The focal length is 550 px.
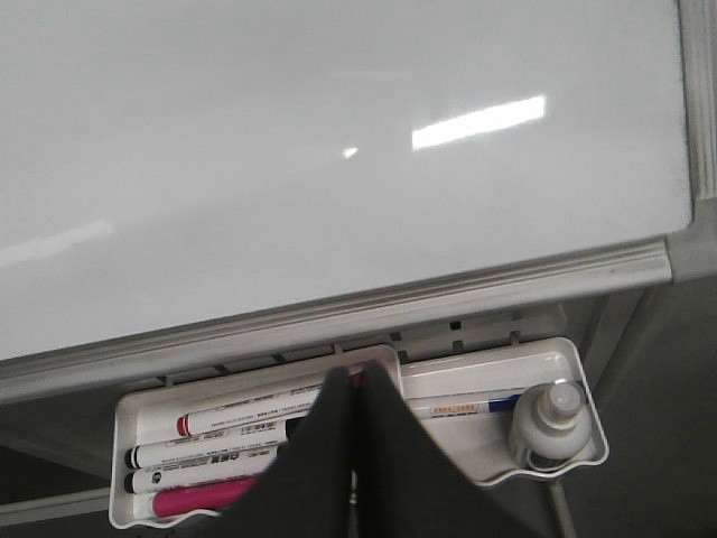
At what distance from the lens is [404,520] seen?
2.49 inches

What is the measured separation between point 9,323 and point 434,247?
18.0 centimetres

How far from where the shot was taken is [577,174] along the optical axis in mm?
203

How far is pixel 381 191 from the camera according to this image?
0.686 ft

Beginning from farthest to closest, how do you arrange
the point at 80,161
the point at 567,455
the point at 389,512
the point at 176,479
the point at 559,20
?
the point at 176,479, the point at 567,455, the point at 80,161, the point at 559,20, the point at 389,512

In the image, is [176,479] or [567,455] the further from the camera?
[176,479]

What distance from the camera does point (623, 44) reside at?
19.0 centimetres

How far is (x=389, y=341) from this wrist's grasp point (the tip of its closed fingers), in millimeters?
249

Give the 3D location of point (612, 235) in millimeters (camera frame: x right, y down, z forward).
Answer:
(94, -8, 208)

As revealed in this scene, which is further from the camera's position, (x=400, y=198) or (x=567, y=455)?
(x=567, y=455)

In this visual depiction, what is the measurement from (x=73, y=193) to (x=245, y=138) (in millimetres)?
72

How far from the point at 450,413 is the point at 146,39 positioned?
0.29 meters

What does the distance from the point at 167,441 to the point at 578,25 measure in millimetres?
341

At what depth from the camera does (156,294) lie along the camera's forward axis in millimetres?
226

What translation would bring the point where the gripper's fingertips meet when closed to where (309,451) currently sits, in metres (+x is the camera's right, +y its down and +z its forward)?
(-0.008, -0.004, -0.037)

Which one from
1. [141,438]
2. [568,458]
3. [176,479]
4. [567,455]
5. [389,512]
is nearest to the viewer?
[389,512]

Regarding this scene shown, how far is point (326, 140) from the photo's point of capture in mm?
205

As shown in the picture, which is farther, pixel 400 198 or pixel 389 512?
pixel 400 198

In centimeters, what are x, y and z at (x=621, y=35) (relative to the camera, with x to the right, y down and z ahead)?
(8.8, -7.6, 19.0)

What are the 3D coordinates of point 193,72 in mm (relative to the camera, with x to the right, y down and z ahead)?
(-62, -67, 200)

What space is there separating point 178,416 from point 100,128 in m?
0.24

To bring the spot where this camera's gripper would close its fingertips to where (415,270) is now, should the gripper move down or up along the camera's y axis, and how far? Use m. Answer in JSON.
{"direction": "up", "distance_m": 0.026}

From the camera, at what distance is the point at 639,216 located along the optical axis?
0.21 metres

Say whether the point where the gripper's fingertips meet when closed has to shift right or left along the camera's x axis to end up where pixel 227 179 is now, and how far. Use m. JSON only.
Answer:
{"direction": "left", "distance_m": 0.052}

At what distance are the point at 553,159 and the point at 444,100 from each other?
0.05 m

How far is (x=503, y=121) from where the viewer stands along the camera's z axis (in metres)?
0.20

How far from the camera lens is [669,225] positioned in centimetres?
20.6
